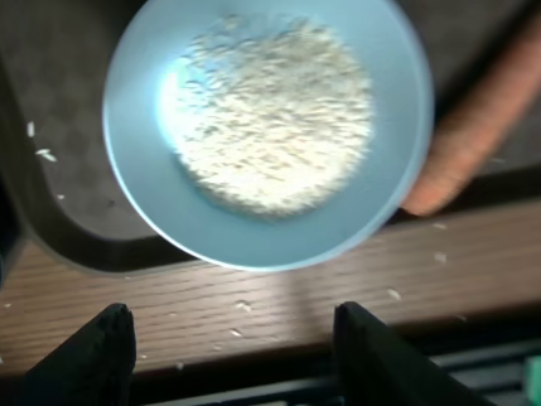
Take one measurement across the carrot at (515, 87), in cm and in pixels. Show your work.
Physical span ≈ 2.2 cm
Edge pixels: (490, 66), (531, 100)
Apparent span = sqrt((531 - 490)^2 + (100 - 66)^2) = 53 px
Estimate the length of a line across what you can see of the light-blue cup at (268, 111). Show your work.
Physical span ≈ 12.2 cm
Edge pixels: (104, 111), (431, 111)
Apparent span = 431 - 104 = 327 px
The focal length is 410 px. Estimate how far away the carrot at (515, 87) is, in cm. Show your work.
Distance = focal length * physical span / apparent span = 410 * 2.2 / 53 = 17.0 cm
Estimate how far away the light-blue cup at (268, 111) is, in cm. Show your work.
Distance = focal length * physical span / apparent span = 410 * 12.2 / 327 = 15.3 cm
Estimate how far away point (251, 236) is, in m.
0.19
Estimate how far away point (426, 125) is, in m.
0.15
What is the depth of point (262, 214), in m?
0.19
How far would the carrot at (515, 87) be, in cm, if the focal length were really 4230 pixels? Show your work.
Distance = focal length * physical span / apparent span = 4230 * 2.2 / 53 = 175.6 cm
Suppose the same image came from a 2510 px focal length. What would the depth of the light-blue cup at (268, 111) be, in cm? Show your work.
Distance = focal length * physical span / apparent span = 2510 * 12.2 / 327 = 93.6 cm
